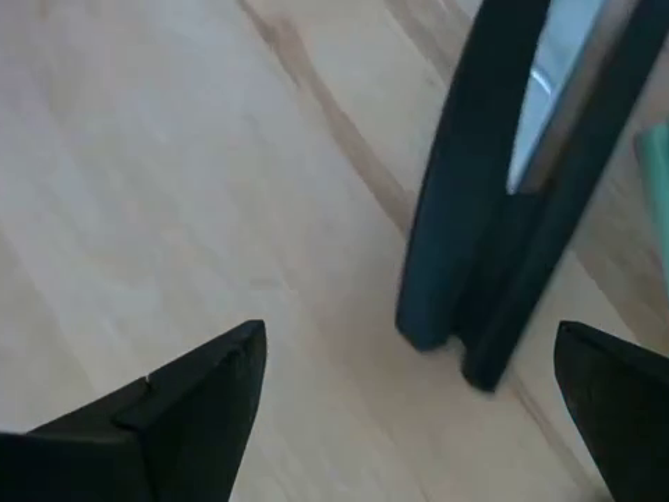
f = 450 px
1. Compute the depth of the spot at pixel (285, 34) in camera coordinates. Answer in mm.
185 millimetres from the camera.
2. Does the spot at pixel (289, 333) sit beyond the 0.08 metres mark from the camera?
yes
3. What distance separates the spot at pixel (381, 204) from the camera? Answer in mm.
Somewhere near 171 millimetres.
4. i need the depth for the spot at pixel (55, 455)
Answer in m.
It's about 0.047 metres away.
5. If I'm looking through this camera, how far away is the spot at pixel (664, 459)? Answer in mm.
It's 69 millimetres away.
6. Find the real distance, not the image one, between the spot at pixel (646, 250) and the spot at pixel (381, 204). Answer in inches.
Close to 3.8 inches.
